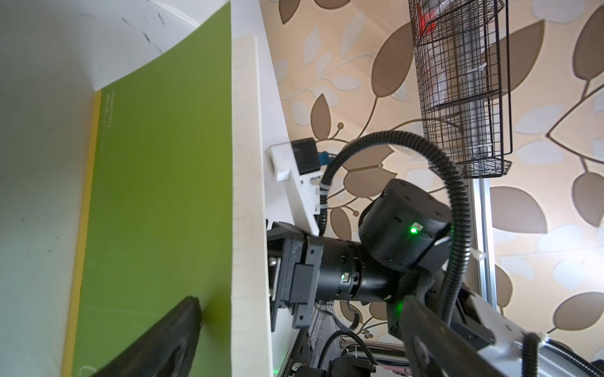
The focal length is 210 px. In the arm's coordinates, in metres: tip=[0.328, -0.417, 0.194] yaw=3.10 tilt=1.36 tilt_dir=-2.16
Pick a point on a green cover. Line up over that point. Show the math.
Green cover: pixel (156, 196)
Spot straight below the gripper: (89, 310)
Gap right in the picture ≈ -0.032 m (measured parallel to the ground, though from here the point appears right of the landing spot)
Gap up in the picture ≈ 0.053 m
Picture right, in the arm's axes = (cos(yaw), sin(yaw)) = (cos(3.10), sin(3.10)) = (-0.999, 0.042)
Picture up, in the arm's axes = (-sin(yaw), cos(yaw)) = (-0.042, -0.999)
Move = gap right * picture right + gap up * picture up = -0.032 * (-0.999, 0.042) + 0.053 * (-0.042, -0.999) = (0.030, -0.054) m
Target = tip + move = (0.328, -0.417) + (0.030, -0.054) = (0.358, -0.471) m
Distance to move = sqrt(0.030^2 + (-0.054)^2) = 0.062 m
Lined up before the move (within 0.02 m)? 0.062 >= 0.02, so no
